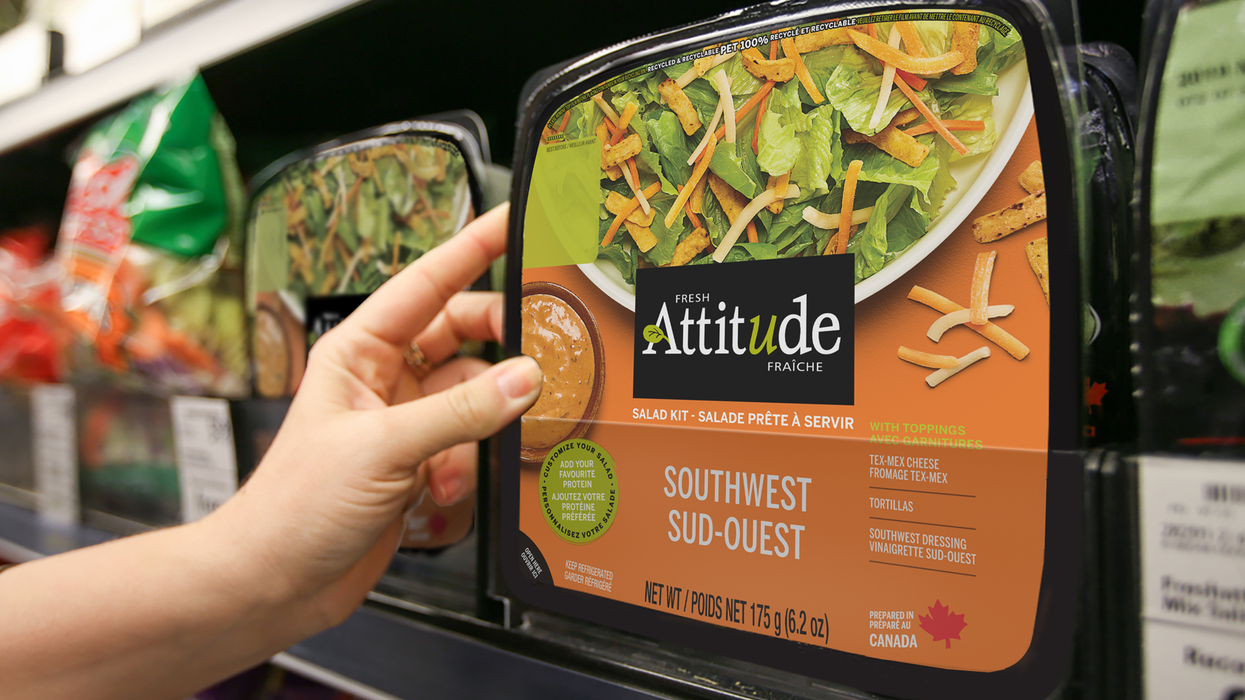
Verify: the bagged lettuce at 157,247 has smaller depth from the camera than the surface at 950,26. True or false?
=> false
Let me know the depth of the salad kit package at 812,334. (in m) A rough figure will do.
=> 0.25 m
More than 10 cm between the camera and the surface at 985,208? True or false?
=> true
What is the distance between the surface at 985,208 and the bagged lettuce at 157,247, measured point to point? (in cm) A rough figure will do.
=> 43 cm
